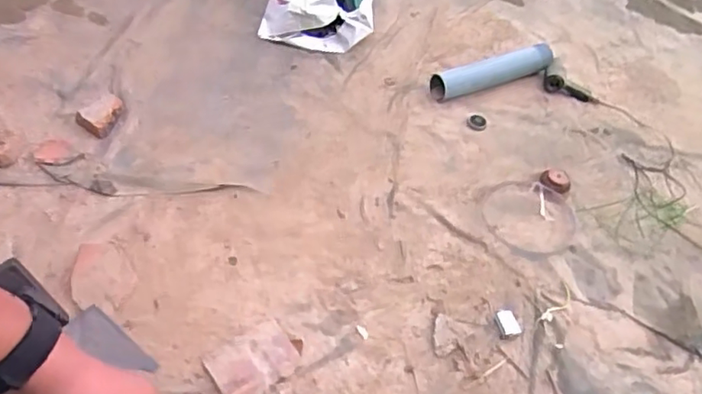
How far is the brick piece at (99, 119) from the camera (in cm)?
163.1
